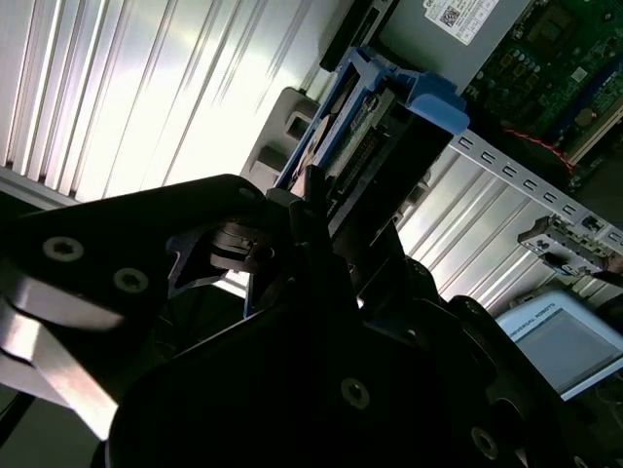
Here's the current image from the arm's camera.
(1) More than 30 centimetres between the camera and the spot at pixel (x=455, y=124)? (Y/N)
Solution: N
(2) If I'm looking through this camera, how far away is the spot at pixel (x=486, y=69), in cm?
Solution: 39.7 centimetres
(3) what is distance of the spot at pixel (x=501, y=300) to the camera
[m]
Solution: 0.578 metres
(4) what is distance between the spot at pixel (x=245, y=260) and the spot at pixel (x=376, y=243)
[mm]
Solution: 53 millimetres
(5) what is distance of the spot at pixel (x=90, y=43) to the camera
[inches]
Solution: 16.1 inches
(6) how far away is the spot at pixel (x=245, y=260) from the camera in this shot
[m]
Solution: 0.111 metres
